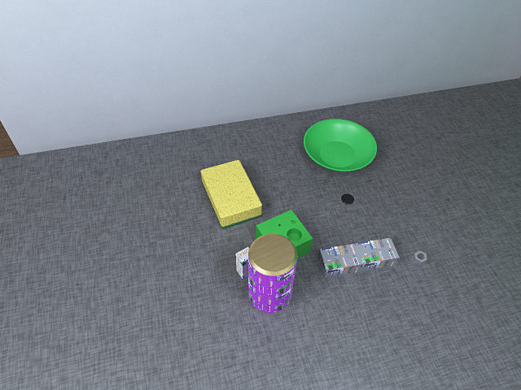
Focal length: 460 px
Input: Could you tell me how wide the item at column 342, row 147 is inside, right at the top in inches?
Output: Roughly 5.3 inches
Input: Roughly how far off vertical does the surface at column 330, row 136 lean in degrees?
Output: Roughly 55 deg
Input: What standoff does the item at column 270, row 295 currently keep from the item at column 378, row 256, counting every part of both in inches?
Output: Roughly 2.3 inches
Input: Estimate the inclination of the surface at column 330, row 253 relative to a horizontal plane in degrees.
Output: Roughly 0 deg
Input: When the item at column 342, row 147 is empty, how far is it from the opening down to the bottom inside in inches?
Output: Roughly 1.1 inches
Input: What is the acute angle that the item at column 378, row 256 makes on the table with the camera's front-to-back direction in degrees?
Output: Roughly 78 deg
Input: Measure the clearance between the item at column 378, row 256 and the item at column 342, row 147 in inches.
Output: Roughly 5.7 inches
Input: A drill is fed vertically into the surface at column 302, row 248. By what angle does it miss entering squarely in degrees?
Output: Roughly 89 deg
